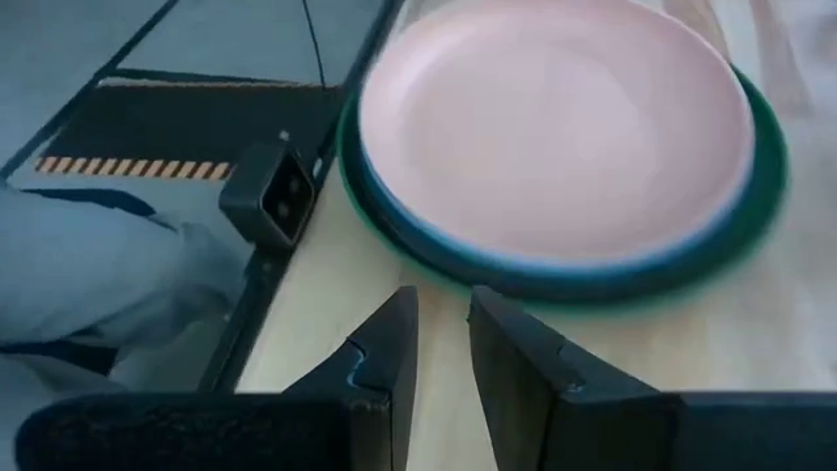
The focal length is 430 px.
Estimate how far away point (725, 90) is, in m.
0.214
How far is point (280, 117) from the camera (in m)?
1.564
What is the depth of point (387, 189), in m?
0.210
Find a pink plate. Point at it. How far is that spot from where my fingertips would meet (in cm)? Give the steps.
Where the fingertips would meet: pixel (458, 303), depth: about 10.9 cm
Pink plate: pixel (556, 119), depth: about 24.4 cm
Ahead = object depth - fingertip depth = 24.4 - 10.9 = 13.5 cm
Right of the fingertips: about 7.0 cm
Down from the fingertips: about -8.3 cm
Distance = sqrt(ahead^2 + right^2 + down^2) = sqrt(13.5^2 + 7.0^2 + (-8.3)^2) = 17.3 cm
